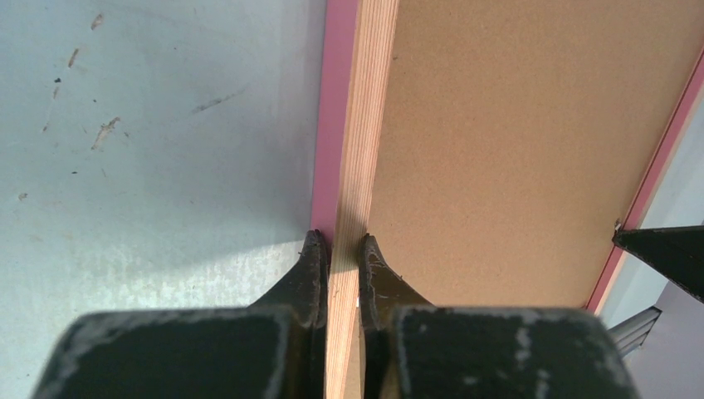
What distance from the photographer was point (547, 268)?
28.8 centimetres

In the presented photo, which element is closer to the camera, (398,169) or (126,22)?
(126,22)

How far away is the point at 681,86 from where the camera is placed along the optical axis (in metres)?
0.299

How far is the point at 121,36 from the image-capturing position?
9.6cm

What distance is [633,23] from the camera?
0.734 feet

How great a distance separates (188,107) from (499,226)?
0.187 metres

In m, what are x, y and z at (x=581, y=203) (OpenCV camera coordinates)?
(0.178, 0.002, 0.276)

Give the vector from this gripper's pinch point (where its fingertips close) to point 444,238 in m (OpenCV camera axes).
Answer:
(0.052, 0.003, 0.048)

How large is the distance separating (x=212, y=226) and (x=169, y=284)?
0.027 m

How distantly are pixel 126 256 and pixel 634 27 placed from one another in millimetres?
306

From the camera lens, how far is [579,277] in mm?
337

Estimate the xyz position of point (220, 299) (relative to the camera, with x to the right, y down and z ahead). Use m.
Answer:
(-0.054, 0.040, 0.144)

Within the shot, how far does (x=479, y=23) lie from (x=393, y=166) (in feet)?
0.238

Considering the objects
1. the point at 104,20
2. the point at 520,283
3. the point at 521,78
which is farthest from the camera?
the point at 520,283

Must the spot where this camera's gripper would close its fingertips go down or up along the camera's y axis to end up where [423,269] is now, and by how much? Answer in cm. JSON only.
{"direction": "down", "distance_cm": 2.0}

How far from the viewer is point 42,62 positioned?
0.294 ft

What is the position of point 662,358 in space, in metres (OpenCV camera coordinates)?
(0.562, 0.286, 0.644)

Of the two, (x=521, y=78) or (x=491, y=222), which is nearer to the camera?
(x=521, y=78)

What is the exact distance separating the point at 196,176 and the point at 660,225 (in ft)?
1.776

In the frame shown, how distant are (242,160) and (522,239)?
202 mm

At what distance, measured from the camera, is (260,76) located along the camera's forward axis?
11.9cm

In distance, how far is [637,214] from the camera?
340mm

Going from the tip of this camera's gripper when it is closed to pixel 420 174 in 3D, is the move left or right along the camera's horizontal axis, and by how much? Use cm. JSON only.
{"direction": "right", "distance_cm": 3.3}

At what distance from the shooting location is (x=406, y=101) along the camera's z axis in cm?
14.8

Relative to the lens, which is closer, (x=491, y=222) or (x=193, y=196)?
(x=193, y=196)

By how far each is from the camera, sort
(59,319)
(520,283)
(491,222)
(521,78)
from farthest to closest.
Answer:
1. (520,283)
2. (491,222)
3. (521,78)
4. (59,319)

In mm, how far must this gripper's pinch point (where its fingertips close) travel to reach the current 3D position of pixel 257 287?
44
